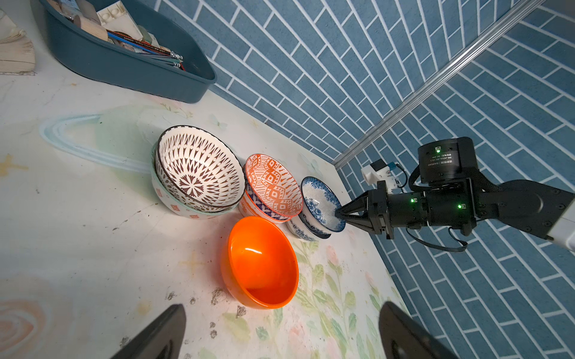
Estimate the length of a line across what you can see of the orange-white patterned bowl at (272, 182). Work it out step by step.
Real size ≈ 12.2 cm
Edge pixels: (249, 157), (298, 213)
Apparent size = √((298 - 249)² + (213 - 157)²) = 74 px
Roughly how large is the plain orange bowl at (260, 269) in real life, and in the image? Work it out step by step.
Real size ≈ 10.9 cm
Edge pixels: (259, 217), (259, 308)
Apparent size = 308 - 217 = 91 px
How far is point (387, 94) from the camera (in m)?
0.726
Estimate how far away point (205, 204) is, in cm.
22.2
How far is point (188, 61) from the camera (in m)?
0.450
